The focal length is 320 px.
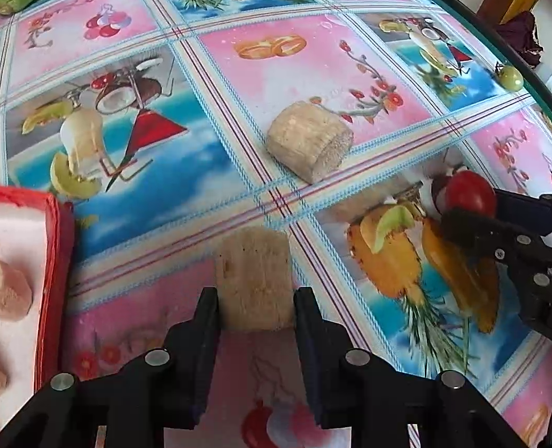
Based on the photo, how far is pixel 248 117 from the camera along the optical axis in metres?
0.170

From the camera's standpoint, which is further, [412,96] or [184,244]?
[412,96]

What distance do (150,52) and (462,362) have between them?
0.852 feet

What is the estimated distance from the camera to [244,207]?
0.485 feet

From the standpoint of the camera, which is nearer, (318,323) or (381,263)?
(318,323)

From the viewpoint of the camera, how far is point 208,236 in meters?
0.140

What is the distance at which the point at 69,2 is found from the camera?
0.674 ft

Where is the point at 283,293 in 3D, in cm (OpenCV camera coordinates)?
(0.3, 2.3, 10.8)

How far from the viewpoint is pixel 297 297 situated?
0.366ft

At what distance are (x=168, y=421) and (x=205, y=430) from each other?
0.173 feet

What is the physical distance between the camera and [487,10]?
0.825 meters

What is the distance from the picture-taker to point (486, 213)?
13.8cm

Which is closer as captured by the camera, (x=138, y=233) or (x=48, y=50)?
(x=138, y=233)

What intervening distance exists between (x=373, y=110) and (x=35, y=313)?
0.217 m

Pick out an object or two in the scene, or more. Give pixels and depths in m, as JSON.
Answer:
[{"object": "tomato", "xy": [470, 193], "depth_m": 0.138}, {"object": "red tray", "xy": [61, 247], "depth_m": 0.103}, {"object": "beige cut chunk", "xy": [254, 284], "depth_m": 0.105}]

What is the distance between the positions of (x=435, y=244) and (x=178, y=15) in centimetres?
23.9

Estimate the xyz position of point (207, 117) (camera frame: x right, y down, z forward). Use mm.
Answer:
(-37, -58, 166)

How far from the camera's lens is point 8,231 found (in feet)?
0.395
